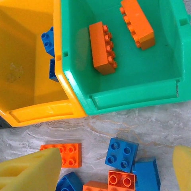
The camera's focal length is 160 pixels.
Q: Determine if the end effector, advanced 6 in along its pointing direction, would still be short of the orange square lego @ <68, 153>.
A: no
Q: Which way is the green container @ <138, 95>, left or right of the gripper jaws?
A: Right!
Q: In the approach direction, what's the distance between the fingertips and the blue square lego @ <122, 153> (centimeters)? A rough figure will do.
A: Estimated 6 cm.
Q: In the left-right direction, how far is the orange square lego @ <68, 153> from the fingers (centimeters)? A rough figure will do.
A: That's 6 cm to the left.
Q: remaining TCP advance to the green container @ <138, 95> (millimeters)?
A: 80 mm in the pointing direction.
